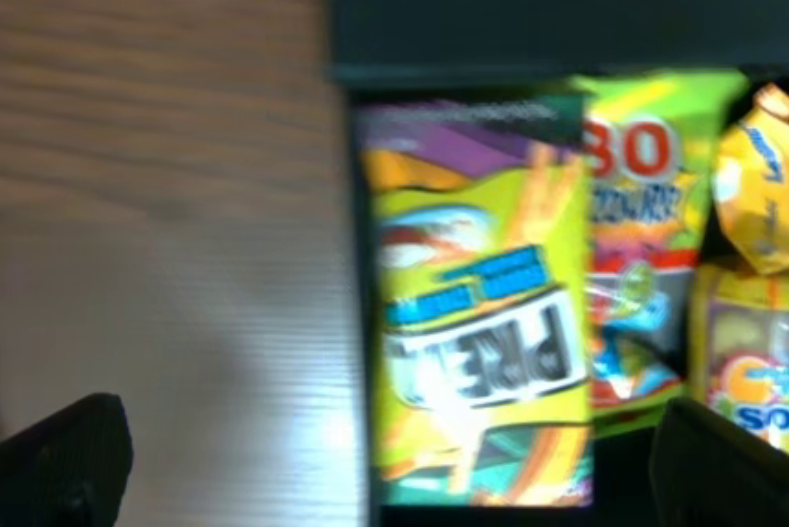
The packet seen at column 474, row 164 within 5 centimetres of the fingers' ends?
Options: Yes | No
No
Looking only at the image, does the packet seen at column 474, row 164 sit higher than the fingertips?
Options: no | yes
yes
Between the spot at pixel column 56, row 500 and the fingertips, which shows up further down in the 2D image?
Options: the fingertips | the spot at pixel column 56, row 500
the spot at pixel column 56, row 500
